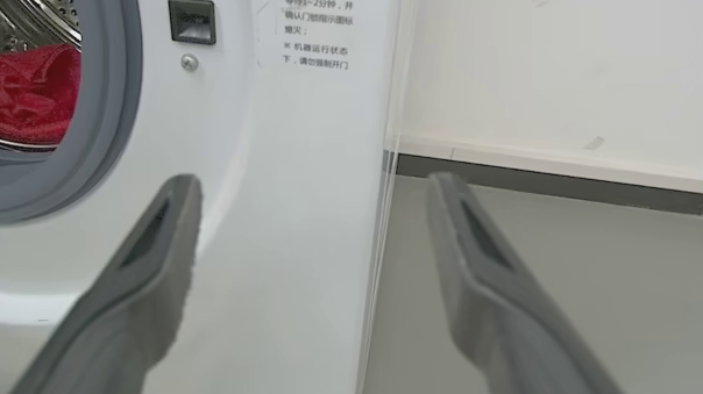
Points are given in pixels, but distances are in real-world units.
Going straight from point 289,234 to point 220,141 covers 6.3 cm.
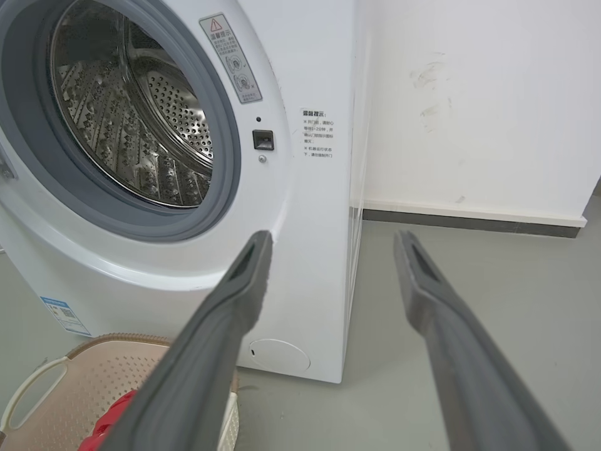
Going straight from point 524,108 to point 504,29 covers 19.9 cm.
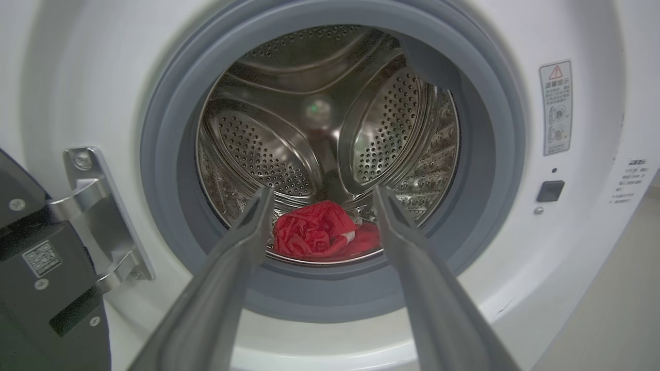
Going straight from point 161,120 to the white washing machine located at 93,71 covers 5.2 cm.
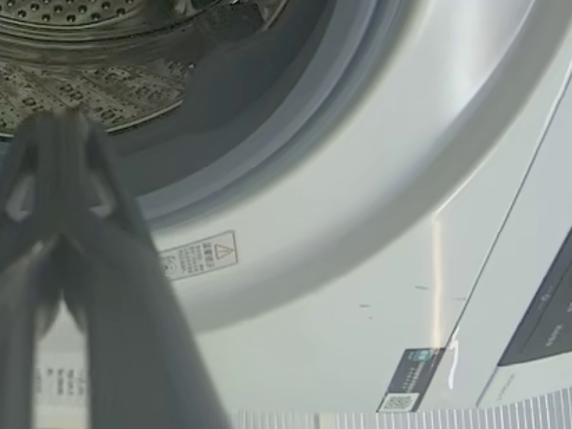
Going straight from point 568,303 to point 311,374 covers 15.3 cm.
